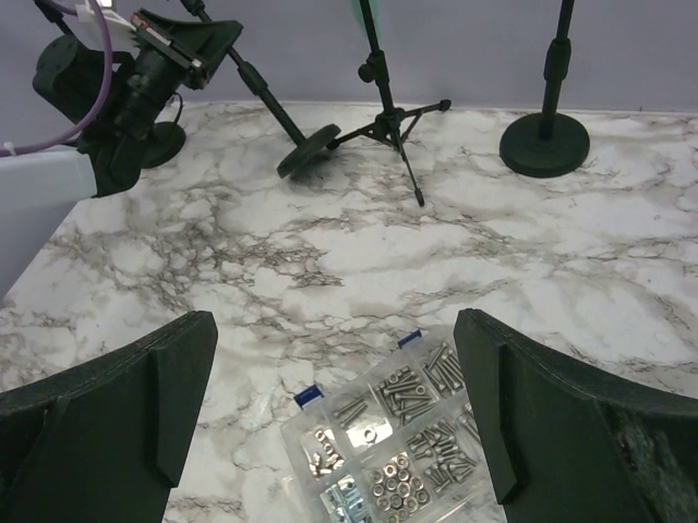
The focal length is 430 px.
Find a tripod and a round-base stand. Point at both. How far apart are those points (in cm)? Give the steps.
Tripod: at (384, 130), depth ≈ 57.6 cm
Round-base stand: at (531, 157), depth ≈ 54.7 cm
Offset across the image ≈ 19.2 cm
Depth offset = 57.6 - 54.7 = 2.9 cm
Total distance = sqrt(offset across the image^2 + depth offset^2) = sqrt(19.2^2 + 2.9^2) = 19.4 cm
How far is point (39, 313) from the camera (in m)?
0.64
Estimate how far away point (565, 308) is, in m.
0.45
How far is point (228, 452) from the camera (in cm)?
45.7
